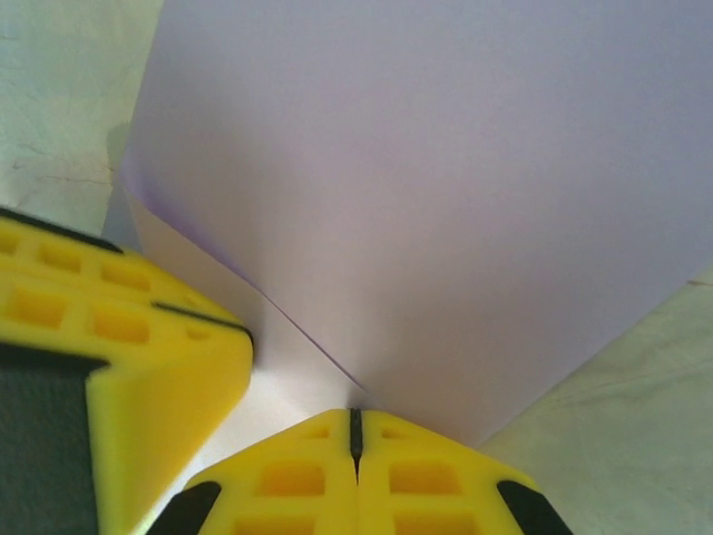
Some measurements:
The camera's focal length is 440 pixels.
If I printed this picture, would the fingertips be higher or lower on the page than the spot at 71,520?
higher

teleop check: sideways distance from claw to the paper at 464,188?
0.016 m to the right

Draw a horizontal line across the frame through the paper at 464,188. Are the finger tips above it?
no

